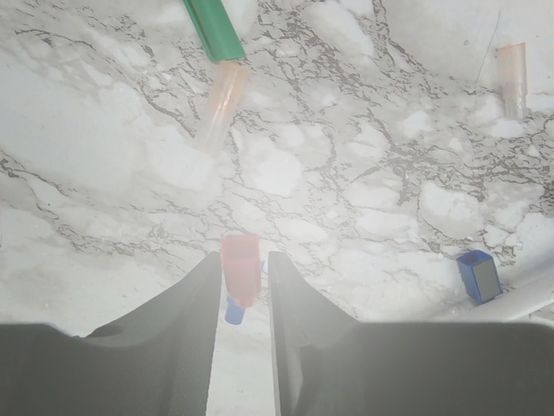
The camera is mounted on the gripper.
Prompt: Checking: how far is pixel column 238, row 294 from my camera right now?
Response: Around 16.9 cm.

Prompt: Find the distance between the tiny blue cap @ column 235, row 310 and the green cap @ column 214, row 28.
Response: Around 12.3 cm.

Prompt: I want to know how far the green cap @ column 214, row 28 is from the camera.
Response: Around 14.8 cm.

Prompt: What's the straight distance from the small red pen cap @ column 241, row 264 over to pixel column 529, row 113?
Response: Around 15.6 cm.

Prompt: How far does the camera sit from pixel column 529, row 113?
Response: Around 18.5 cm.

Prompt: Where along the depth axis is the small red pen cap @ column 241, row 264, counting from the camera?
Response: Around 15.7 cm.

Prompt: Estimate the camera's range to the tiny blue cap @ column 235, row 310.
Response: Around 17.6 cm.

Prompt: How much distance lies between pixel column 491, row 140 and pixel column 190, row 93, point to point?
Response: Around 14.5 cm.

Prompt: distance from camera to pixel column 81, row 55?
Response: Around 15.3 cm.

